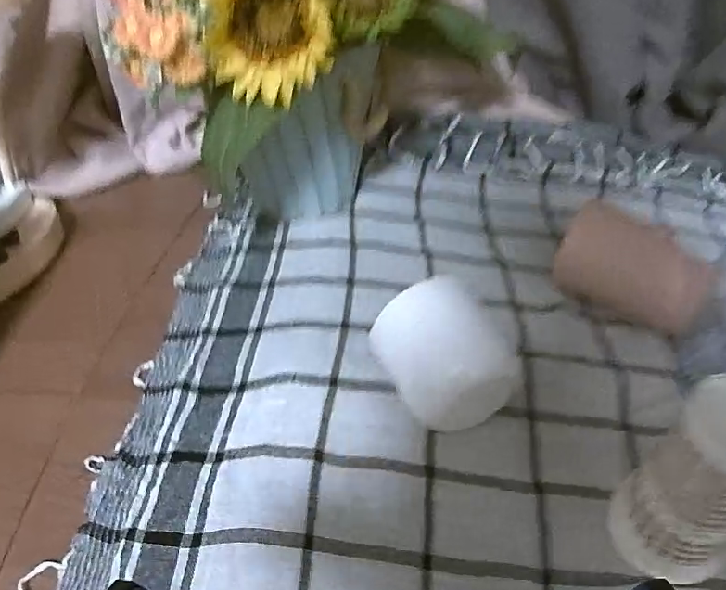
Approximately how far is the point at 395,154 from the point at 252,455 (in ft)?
1.258

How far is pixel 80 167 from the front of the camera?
0.627 m

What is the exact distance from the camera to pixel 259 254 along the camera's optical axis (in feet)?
1.531

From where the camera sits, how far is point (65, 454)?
315 mm

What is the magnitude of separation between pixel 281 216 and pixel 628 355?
31.3 cm

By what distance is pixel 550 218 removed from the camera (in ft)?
1.658

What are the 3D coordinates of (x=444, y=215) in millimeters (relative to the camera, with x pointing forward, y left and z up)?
(508, -72, 73)

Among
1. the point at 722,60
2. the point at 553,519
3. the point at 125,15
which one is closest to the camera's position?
the point at 553,519

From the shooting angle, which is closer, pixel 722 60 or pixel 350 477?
pixel 350 477

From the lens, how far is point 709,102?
0.501 meters

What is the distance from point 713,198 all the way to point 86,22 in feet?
2.367

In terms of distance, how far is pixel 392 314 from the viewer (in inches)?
12.18

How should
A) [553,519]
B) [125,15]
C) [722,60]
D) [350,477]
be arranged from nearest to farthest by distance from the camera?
[553,519] → [350,477] → [125,15] → [722,60]

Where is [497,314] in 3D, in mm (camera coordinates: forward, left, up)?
(397, -94, -12)

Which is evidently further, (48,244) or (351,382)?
(48,244)

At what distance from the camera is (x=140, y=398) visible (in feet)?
1.147

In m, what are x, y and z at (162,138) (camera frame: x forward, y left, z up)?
(0.637, 0.235, 0.194)

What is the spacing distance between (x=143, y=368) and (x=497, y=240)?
298mm

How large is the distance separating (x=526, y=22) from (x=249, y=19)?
343 mm

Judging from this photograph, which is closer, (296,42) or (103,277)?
(296,42)

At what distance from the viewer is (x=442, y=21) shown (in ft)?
1.488

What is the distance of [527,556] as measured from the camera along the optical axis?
24.8 cm

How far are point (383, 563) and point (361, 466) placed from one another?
5.9 centimetres
